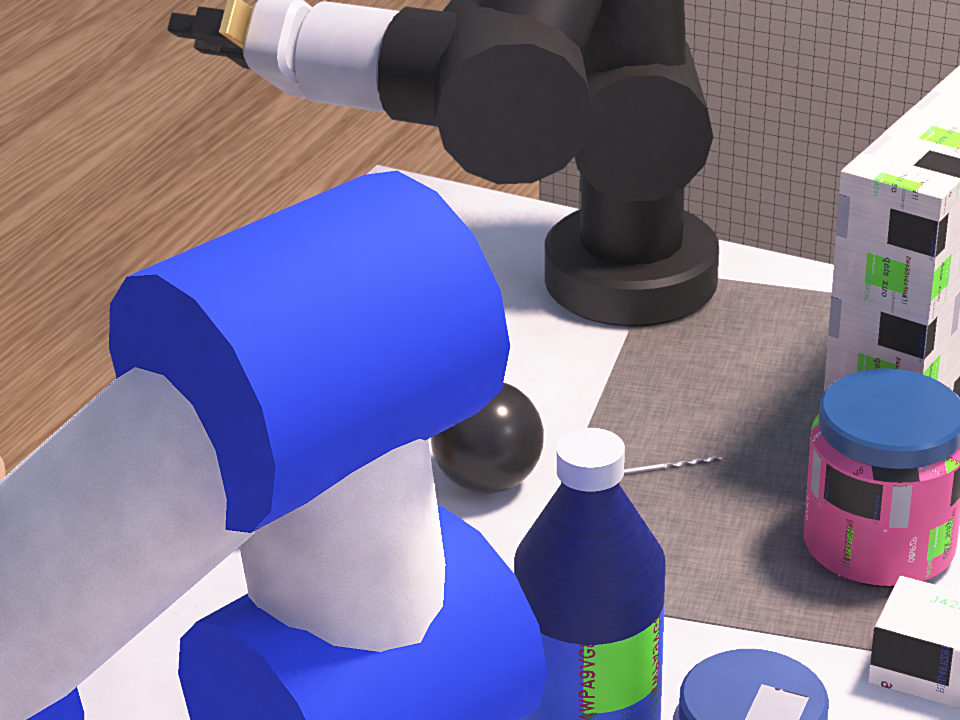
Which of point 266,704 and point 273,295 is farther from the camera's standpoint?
point 266,704

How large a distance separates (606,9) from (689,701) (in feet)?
1.67

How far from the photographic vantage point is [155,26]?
3865mm

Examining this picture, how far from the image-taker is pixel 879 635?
3.566 ft

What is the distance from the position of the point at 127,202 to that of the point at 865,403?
7.544 feet

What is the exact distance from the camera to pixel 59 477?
0.74 meters

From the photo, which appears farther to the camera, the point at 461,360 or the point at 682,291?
the point at 682,291

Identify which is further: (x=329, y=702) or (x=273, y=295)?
(x=329, y=702)

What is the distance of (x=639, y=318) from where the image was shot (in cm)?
139.4

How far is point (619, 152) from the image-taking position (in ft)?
4.39

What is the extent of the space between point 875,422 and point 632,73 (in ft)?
0.98

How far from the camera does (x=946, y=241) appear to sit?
1154mm

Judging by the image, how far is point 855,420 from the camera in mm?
1138

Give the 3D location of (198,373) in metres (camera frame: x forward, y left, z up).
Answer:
(0.719, 0.095, -0.005)

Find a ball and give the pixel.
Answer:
[492,444]

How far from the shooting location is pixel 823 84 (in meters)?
1.75

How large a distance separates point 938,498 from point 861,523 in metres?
0.04

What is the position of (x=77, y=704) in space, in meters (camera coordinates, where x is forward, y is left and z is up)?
(0.786, 0.149, -0.128)
